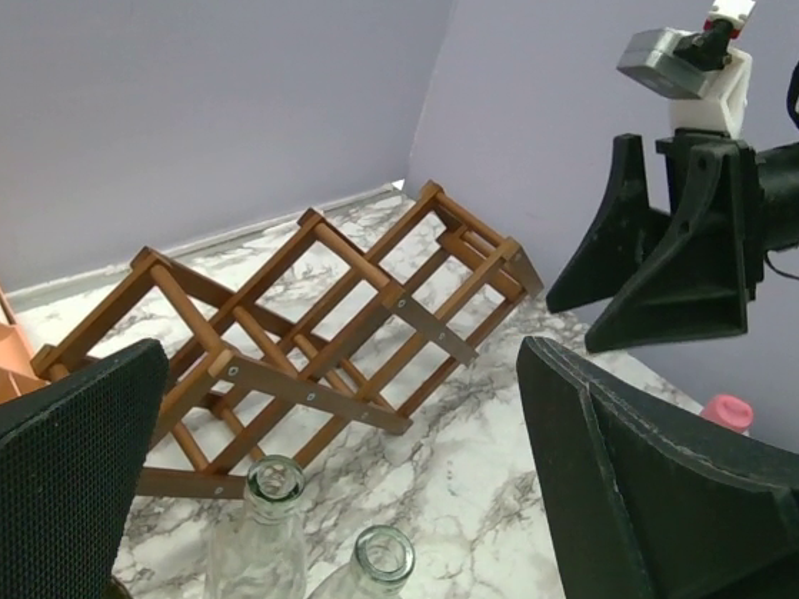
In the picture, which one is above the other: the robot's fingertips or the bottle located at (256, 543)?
the robot's fingertips
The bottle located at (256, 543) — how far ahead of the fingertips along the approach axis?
about 1.7 centimeters
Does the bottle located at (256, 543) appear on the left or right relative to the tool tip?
left
